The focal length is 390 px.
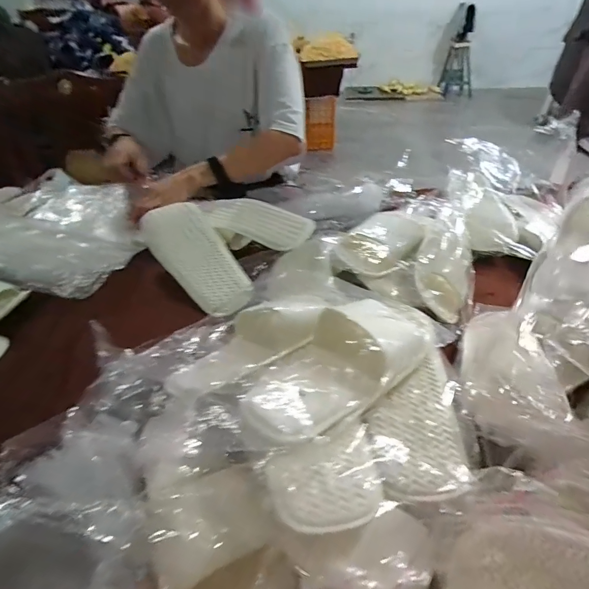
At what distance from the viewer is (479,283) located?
0.66 meters

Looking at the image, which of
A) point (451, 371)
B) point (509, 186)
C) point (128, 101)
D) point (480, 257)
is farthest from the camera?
point (128, 101)

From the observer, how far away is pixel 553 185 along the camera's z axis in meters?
0.71

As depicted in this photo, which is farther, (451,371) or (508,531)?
(451,371)

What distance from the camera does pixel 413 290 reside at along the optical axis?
0.53m

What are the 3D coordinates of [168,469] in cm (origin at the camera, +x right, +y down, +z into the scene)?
(-12.0, 16.7, 37.2)

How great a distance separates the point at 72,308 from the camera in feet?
2.00

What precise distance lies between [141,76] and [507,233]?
2.957 feet

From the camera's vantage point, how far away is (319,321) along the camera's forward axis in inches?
16.88

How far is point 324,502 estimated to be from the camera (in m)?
0.29

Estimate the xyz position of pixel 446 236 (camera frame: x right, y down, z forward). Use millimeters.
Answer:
(211, -81, 544)

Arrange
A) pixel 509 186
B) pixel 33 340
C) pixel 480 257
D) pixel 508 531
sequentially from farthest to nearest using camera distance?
pixel 509 186 → pixel 480 257 → pixel 33 340 → pixel 508 531

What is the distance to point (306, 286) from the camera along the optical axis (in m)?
0.56

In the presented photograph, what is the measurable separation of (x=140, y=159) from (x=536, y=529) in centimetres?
88.4

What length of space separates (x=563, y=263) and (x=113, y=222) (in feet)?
2.60

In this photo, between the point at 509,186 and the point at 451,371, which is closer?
the point at 451,371

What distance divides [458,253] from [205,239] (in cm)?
39.9

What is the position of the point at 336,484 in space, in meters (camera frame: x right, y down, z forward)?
(0.033, 0.148, 0.304)

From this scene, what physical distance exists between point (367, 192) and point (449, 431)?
1.783 ft

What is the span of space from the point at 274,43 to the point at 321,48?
1757 millimetres

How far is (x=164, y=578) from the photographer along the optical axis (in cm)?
31.4

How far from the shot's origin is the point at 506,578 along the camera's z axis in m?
0.27

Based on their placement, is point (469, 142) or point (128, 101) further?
point (128, 101)
